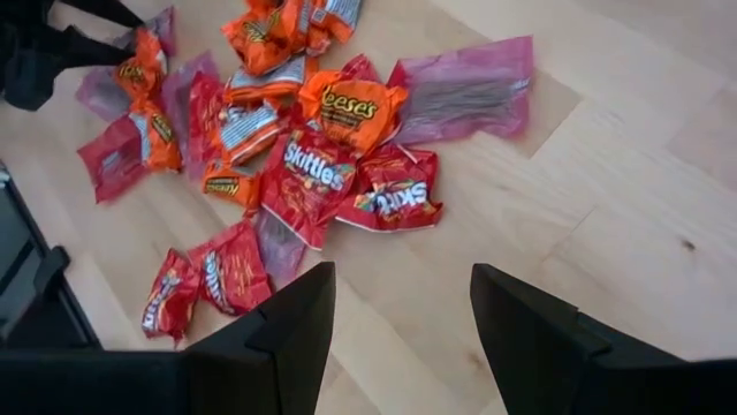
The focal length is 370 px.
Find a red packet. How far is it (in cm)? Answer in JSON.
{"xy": [226, 259], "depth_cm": 29.7}
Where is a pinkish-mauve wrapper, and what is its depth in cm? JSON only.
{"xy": [495, 62], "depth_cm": 23.8}
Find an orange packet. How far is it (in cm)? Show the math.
Location: (354, 105)
Opposite edges: (300, 90), (395, 127)
Apparent size = sqrt((395 - 300)^2 + (127 - 90)^2) = 102 px
Real size ≈ 7.1 cm
Distance = focal length * real size / apparent size = 370 * 7.1 / 102 = 25.8 cm
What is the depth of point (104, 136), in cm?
38.5
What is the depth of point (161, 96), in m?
0.36
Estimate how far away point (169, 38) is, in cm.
37.0
